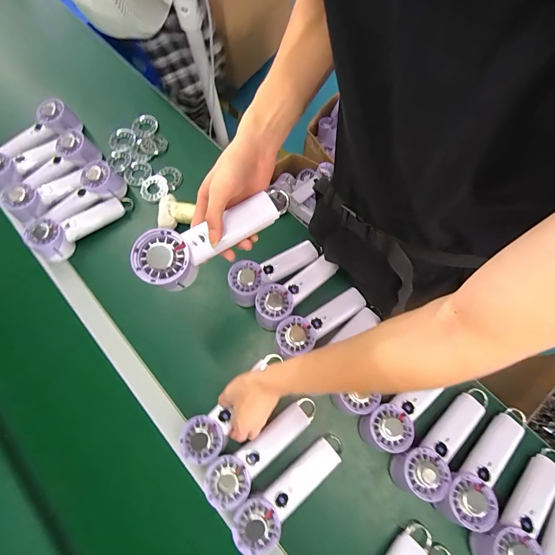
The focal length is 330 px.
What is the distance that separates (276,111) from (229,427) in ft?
1.486

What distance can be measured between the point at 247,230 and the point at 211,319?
1.083 feet

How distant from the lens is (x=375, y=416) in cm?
49.7

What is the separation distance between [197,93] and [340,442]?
4.759 feet

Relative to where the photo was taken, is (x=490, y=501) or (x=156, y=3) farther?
(x=156, y=3)

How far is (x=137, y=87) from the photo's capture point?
159.8 centimetres

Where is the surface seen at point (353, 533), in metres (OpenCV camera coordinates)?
(0.114, 0.380, 0.496)

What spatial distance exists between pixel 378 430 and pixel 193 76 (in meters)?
1.512

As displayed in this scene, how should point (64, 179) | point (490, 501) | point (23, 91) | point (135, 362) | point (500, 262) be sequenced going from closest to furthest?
point (500, 262) < point (490, 501) < point (135, 362) < point (64, 179) < point (23, 91)

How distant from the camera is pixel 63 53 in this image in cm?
134.0

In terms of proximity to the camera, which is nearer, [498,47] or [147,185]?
[498,47]

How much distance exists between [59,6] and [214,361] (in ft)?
5.206

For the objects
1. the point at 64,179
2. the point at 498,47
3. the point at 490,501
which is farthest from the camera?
the point at 64,179

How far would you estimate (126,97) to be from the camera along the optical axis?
5.172 ft

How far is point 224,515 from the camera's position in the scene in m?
0.462

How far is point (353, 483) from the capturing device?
0.517 metres

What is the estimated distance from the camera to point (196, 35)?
2.879 ft

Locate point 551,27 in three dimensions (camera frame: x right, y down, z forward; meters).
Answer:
(0.123, -0.112, 0.145)

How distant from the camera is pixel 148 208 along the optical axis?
0.731 meters

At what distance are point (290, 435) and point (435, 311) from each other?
34.2 cm

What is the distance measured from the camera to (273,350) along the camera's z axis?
599mm

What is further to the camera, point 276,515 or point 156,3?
point 156,3

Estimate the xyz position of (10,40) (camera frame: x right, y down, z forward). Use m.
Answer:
(-0.960, -0.855, 1.222)
